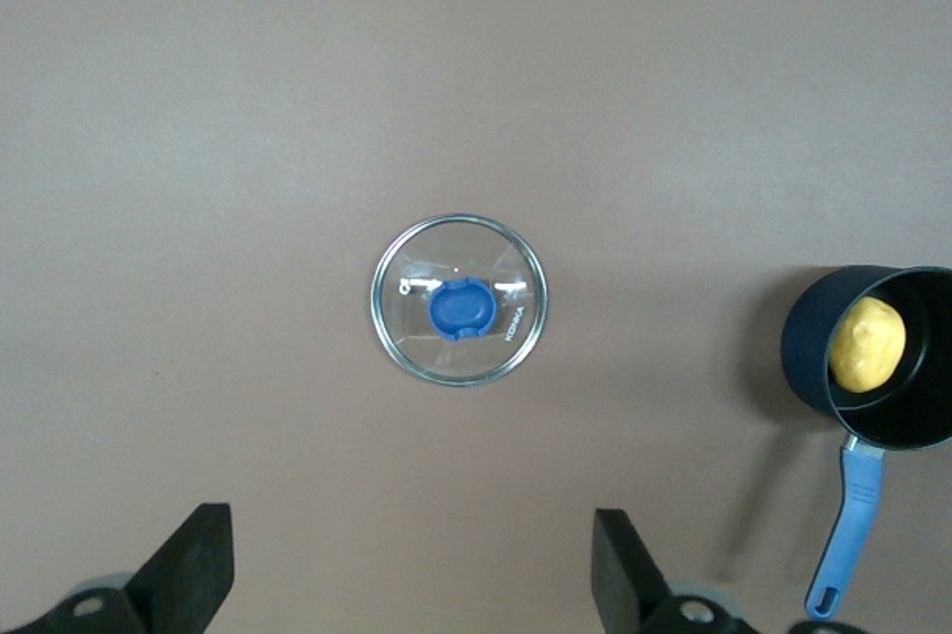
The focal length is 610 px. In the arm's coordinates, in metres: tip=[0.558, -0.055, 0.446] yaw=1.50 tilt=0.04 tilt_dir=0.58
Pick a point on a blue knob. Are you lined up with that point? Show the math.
Blue knob: at (463, 305)
Where the gripper would land: (430, 327)
Gap right in the picture ≈ 0.031 m
Gap up in the picture ≈ 0.020 m
Picture right, in the arm's axes = (cos(yaw), sin(yaw)) = (cos(1.50), sin(1.50)) = (0.071, 0.997)
Picture up, in the arm's axes = (-sin(yaw), cos(yaw)) = (-0.997, 0.071)
Move = gap right * picture right + gap up * picture up = 0.031 * (0.071, 0.997) + 0.020 * (-0.997, 0.071) = (-0.018, 0.032) m
Target = tip + move = (0.558, -0.055) + (-0.018, 0.032) = (0.540, -0.023) m
Distance to move = sqrt((-0.018)^2 + 0.032^2) = 0.037 m
Lined up (within 0.02 m)? 0.037 >= 0.02, so no
